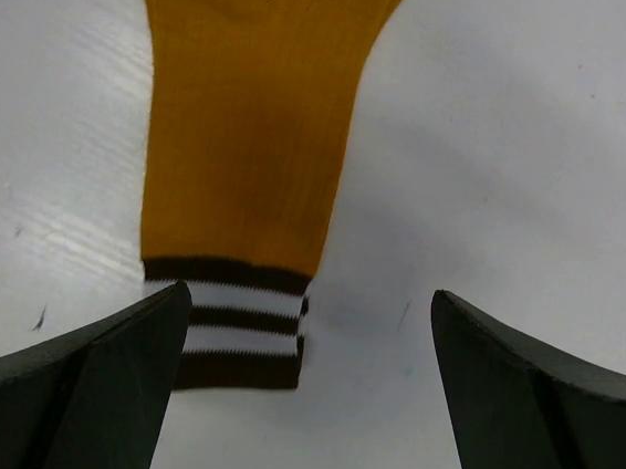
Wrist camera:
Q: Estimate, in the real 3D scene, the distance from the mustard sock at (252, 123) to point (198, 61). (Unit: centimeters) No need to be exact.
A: approx 3 centimeters
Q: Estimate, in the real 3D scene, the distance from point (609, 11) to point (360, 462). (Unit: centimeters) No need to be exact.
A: approx 26 centimeters
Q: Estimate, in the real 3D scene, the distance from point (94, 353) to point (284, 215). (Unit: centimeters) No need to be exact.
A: approx 11 centimeters
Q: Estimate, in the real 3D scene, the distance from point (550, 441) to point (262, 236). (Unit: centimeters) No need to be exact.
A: approx 14 centimeters
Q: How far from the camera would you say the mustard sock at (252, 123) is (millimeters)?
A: The camera is 177 millimeters from the mustard sock at (252, 123).
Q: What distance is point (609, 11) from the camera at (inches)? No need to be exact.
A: Estimated at 8 inches.
